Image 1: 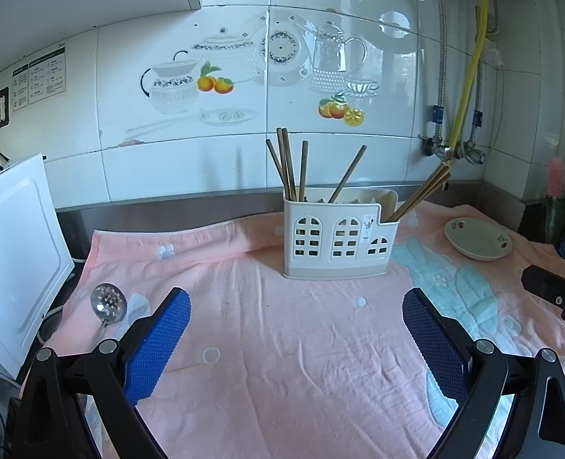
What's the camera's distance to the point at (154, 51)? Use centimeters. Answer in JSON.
{"answer_cm": 34.7}

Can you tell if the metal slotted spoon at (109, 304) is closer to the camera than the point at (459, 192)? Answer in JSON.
{"answer": true}

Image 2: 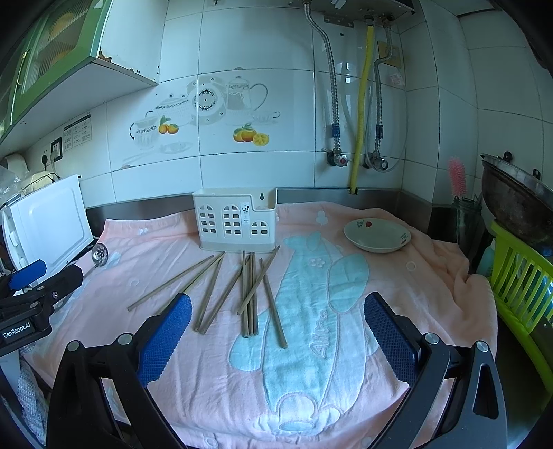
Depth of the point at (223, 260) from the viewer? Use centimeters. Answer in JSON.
{"answer_cm": 47.1}

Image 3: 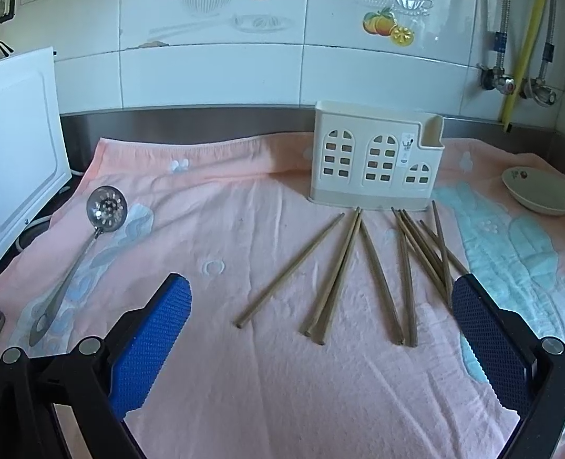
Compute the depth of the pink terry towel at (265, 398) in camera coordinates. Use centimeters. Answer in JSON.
{"answer_cm": 23.7}

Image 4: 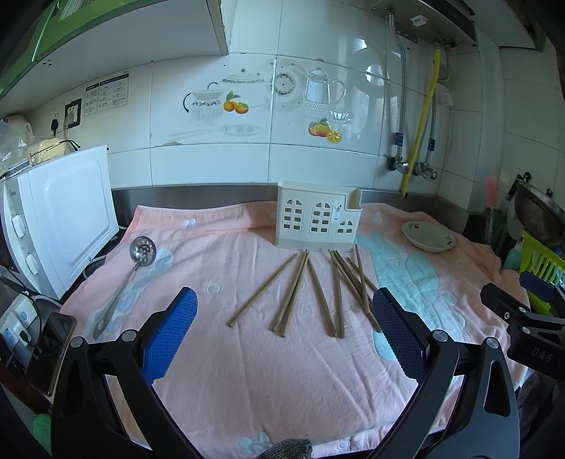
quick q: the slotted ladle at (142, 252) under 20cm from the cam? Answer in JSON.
{"answer": false}

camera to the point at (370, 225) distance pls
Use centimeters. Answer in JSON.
{"answer_cm": 64.0}

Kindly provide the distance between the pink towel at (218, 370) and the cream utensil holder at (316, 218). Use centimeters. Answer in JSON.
{"answer_cm": 35.4}

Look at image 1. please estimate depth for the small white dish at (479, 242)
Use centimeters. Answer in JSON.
{"answer_cm": 51.4}

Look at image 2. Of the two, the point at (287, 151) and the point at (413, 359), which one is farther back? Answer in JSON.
{"answer": "point at (287, 151)"}

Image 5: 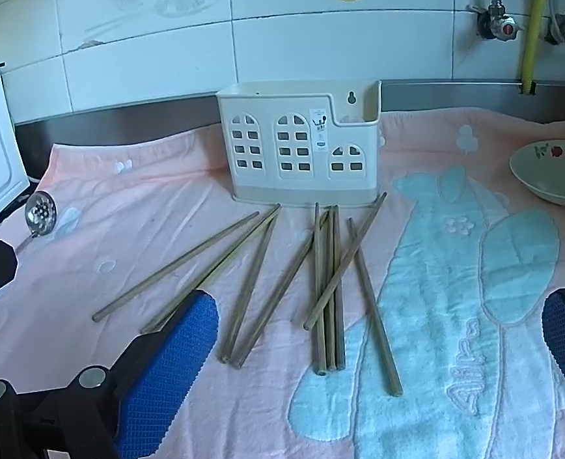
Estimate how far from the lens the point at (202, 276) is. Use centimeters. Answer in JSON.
{"answer_cm": 40.5}

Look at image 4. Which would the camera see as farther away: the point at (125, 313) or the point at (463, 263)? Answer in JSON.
{"answer": "point at (463, 263)"}

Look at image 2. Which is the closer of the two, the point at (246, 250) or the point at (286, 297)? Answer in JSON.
{"answer": "point at (286, 297)"}

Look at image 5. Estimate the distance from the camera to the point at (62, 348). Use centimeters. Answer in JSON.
{"answer_cm": 33.4}

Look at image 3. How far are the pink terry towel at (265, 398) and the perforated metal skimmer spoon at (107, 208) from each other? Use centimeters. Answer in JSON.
{"answer_cm": 32.4}

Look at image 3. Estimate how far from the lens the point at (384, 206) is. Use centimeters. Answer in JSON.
{"answer_cm": 47.1}

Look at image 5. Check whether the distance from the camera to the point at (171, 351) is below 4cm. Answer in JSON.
{"answer": false}

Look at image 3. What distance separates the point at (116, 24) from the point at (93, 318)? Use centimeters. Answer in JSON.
{"answer_cm": 46.8}

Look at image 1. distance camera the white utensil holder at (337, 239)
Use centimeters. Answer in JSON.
{"answer_cm": 41.3}

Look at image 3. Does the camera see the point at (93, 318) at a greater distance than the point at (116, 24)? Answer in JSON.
{"answer": false}

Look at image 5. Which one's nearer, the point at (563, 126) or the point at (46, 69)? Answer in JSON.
{"answer": "point at (563, 126)"}

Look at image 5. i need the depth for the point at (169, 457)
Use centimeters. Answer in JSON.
{"answer_cm": 24.1}

